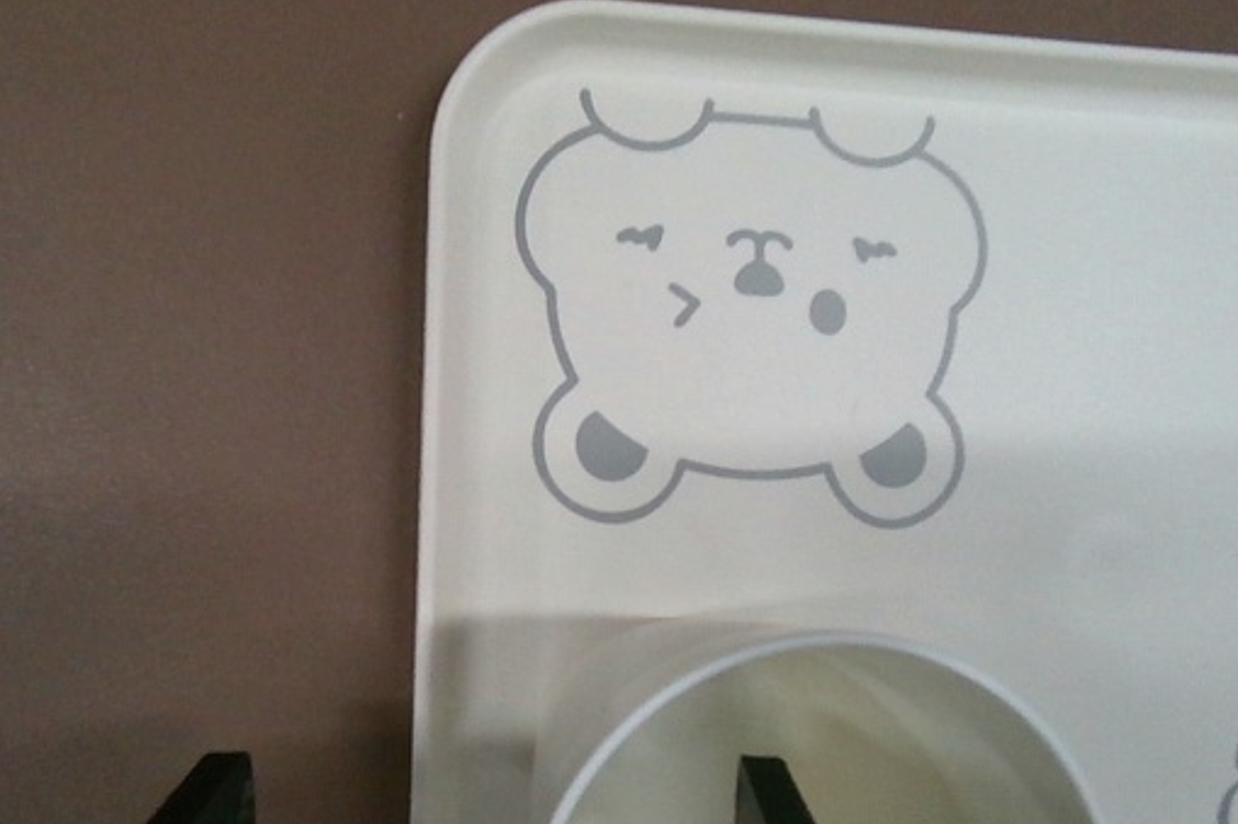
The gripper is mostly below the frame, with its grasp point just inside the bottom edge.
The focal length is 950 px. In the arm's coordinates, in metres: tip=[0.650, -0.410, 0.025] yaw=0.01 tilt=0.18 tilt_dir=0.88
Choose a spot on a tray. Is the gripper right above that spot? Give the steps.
Tray: at (893, 343)
Where the gripper would land: (486, 777)
Gap right in the image ≈ 0.091 m
Gap up in the image ≈ 0.088 m
Image right, in the arm's axes = (cos(yaw), sin(yaw)) = (cos(0.01), sin(0.01)) = (1.000, 0.010)
Image up, in the arm's axes = (-sin(yaw), cos(yaw)) = (-0.010, 1.000)
Move = gap right × image right + gap up × image up = 0.091 × (1.000, 0.010) + 0.088 × (-0.010, 1.000) = (0.090, 0.089) m
New position = tip + move = (0.650, -0.410) + (0.090, 0.089) = (0.740, -0.321) m
Length of the move = √(0.090² + 0.089²) = 0.127 m
Lined up (within 0.02 m)? 0.127 ≥ 0.02, so no
